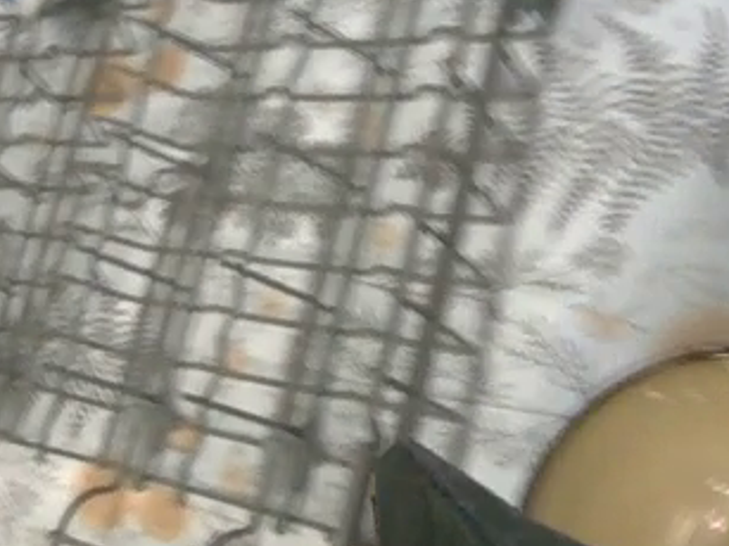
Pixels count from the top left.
which is nearer, the point at (205,15) or the point at (495,397)
=> the point at (495,397)
Does the point at (96,160) sit beyond the 80 centimetres mark from the camera?
=> no
Depth of the point at (447,388) from the viewer? (Unit: cm) Round it. Write numbers in words.
=> forty-five centimetres
What's the as-the-crow-flies distance from the point at (205,15) to the point at (210,70)? (Unit: cm) Round it. Write numbers in words.
=> four centimetres
Any idea how far the point at (96,160) is from the point at (447,388)? (Unit: cm) Round it. Write numbers in words.
=> twenty-five centimetres
